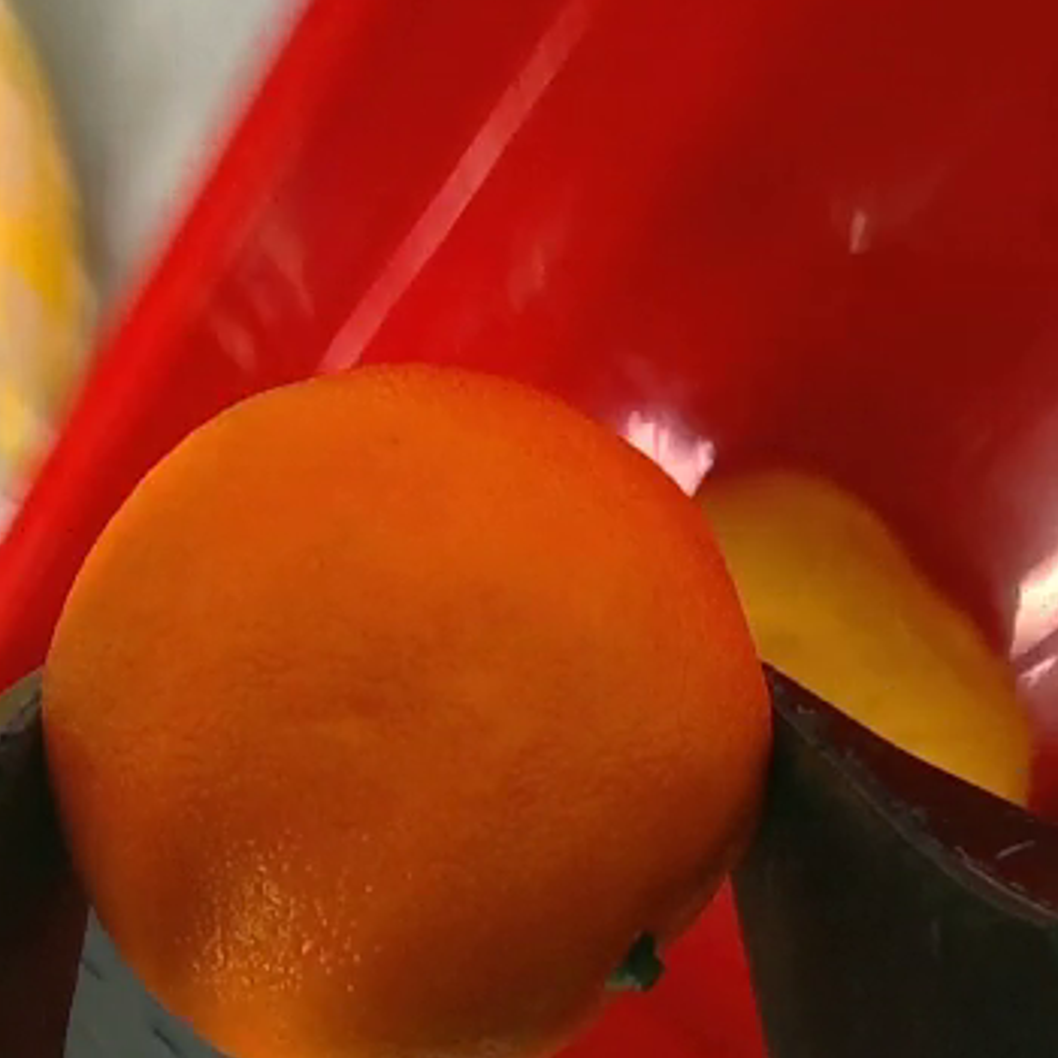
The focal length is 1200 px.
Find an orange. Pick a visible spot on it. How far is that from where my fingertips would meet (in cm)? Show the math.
Where the fingertips would meet: pixel (405, 663), depth ≈ 14.9 cm
Orange: pixel (406, 714), depth ≈ 10.3 cm
Forward = object depth − fingertip depth = 10.3 − 14.9 = -4.6 cm
Right of the fingertips ≈ 0.0 cm
Down from the fingertips ≈ -0.1 cm
Total distance = √(forward² + right² + down²) = √((-4.6)² + 0.0² + (-0.1)²) = 4.6 cm
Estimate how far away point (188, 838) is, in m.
0.10
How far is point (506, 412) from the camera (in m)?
0.12
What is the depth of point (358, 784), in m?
0.10
